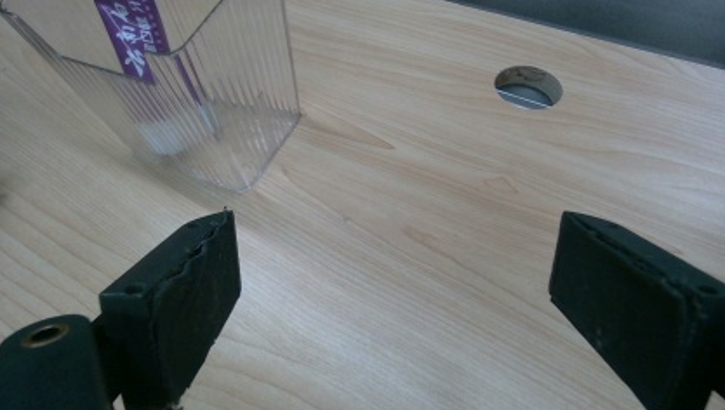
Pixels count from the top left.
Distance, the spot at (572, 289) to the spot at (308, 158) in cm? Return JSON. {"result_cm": 19.7}
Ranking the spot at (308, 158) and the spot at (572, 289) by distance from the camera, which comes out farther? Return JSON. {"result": "spot at (308, 158)"}
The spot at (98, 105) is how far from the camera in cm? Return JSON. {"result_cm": 21.3}
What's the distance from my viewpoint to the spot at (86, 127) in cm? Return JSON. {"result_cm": 28.2}
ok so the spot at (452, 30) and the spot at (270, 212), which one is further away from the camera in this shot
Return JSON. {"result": "spot at (452, 30)"}
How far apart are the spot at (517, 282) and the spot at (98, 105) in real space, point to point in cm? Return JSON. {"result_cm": 25.4}
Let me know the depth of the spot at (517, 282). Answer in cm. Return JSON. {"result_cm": 20.4}
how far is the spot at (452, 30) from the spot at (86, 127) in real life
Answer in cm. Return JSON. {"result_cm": 30.6}
